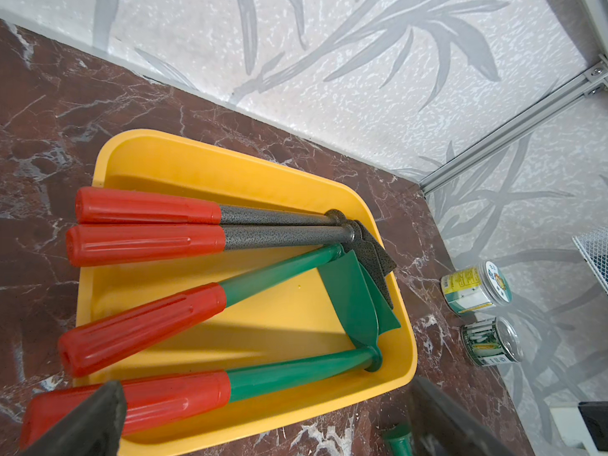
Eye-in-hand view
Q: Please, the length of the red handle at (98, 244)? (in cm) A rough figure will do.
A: close to 11 centimeters
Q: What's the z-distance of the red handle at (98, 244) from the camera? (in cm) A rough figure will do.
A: Depth: 18 centimeters.
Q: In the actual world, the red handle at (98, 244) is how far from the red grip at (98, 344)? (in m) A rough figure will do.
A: Just about 0.06 meters.
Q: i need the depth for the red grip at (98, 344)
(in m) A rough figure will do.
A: Roughly 0.16 meters from the viewpoint.
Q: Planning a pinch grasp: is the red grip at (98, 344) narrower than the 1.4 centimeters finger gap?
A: no
